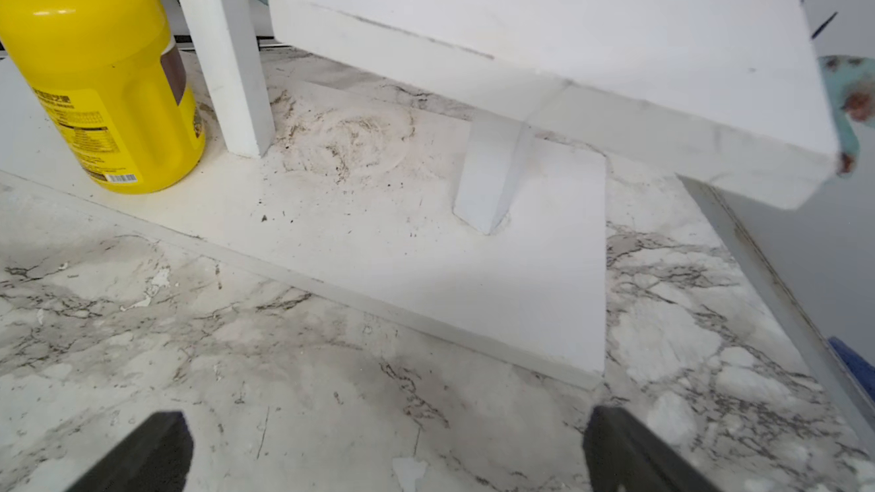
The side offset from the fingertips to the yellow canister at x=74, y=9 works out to 5 inches to the left.
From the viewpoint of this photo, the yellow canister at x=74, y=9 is 8 inches away.
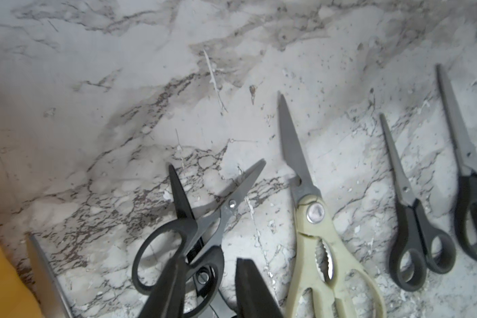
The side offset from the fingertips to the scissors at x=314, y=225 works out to 3 inches to the right.
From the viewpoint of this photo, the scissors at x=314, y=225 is 7 inches away.
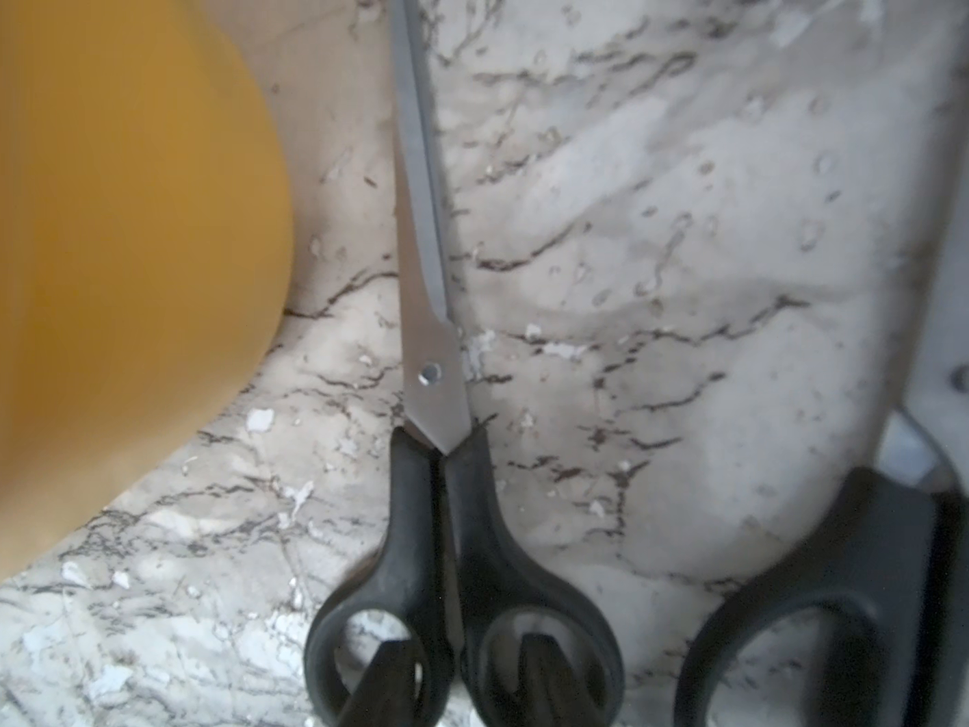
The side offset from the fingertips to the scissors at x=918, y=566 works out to 3 inches to the right.
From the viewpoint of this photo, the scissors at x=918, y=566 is 3 inches away.
